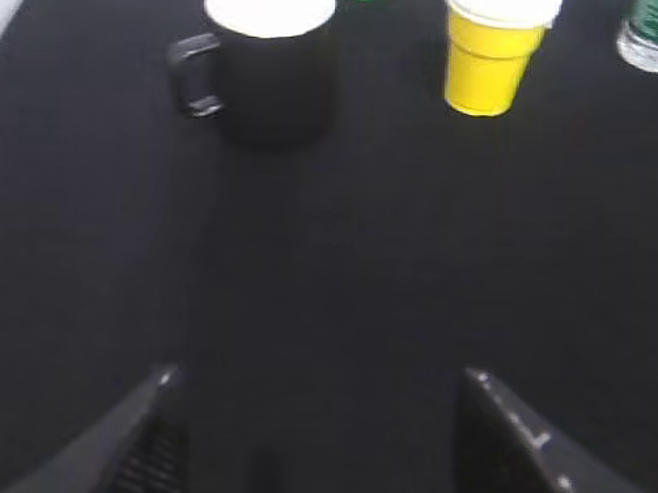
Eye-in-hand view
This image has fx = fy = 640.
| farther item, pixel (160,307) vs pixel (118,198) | pixel (118,198) |
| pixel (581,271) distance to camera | 371 mm |
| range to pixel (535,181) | 419 mm |
